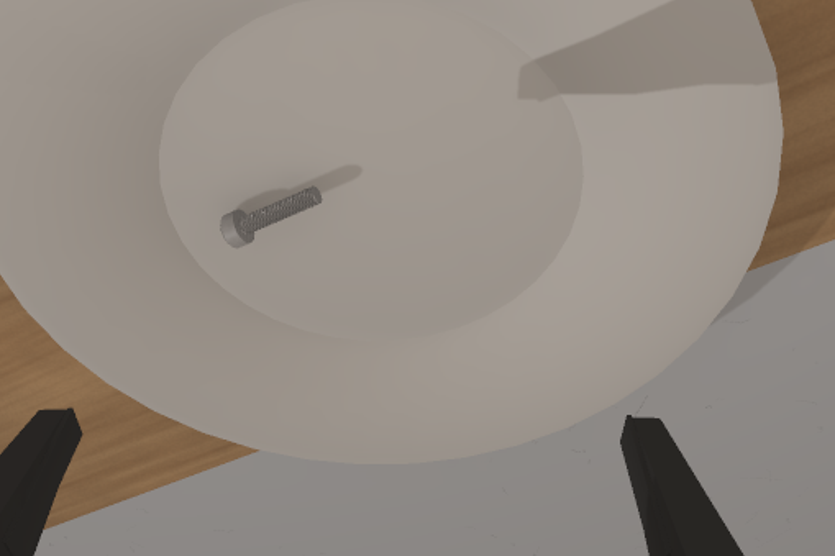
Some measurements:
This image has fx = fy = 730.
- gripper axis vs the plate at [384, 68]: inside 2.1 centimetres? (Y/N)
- N
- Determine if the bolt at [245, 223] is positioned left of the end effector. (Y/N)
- Y
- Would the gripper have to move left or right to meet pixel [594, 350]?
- Right
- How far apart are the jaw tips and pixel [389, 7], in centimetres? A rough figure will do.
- Around 7 centimetres
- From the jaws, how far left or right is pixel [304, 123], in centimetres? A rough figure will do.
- Left: 1 centimetre
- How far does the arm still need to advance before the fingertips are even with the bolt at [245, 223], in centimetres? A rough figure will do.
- Around 4 centimetres
